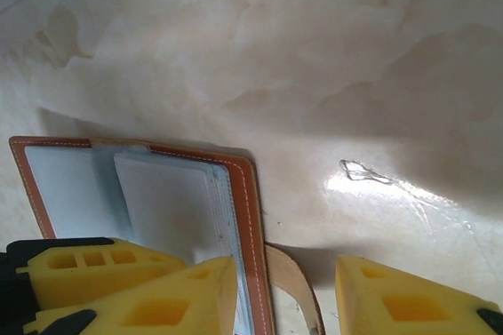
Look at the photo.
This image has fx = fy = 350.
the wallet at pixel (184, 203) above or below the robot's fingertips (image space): above
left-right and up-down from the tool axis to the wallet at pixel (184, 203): left 1.8 inches, down 0.8 inches
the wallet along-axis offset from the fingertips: 2.3 inches
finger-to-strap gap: 2.5 inches
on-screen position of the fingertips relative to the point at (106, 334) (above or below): above
